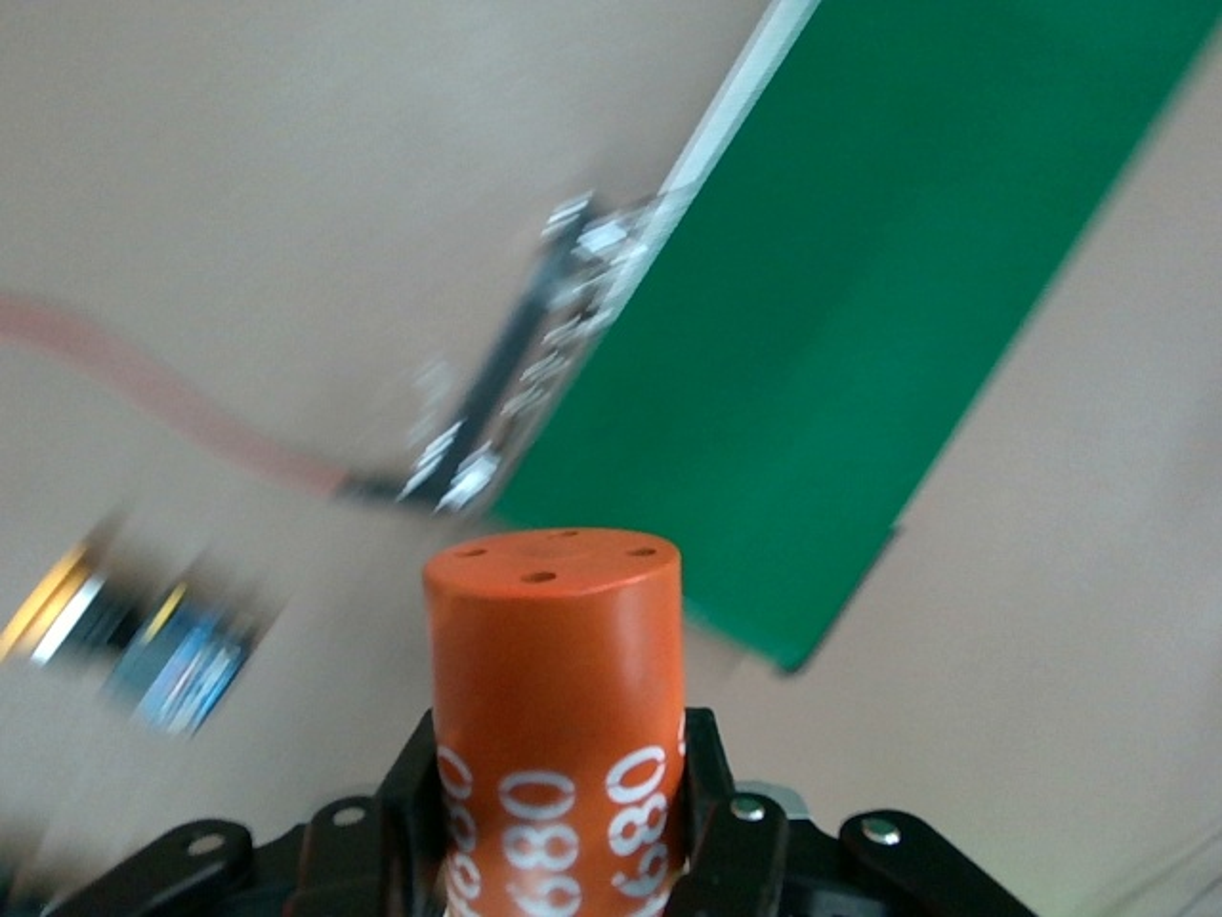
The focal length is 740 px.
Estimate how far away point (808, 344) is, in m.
0.28
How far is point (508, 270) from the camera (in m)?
0.31
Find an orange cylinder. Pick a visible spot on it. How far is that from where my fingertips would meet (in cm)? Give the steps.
Where the fingertips would meet: at (570, 746), depth ≈ 16.4 cm
Orange cylinder: at (554, 625), depth ≈ 11.3 cm
Ahead = object depth − fingertip depth = 11.3 − 16.4 = -5.1 cm
Right of the fingertips ≈ 0.1 cm
Down from the fingertips ≈ -3.8 cm
Total distance = √(ahead² + right² + down²) = √((-5.1)² + 0.1² + (-3.8)²) = 6.4 cm
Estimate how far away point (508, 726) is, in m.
0.12
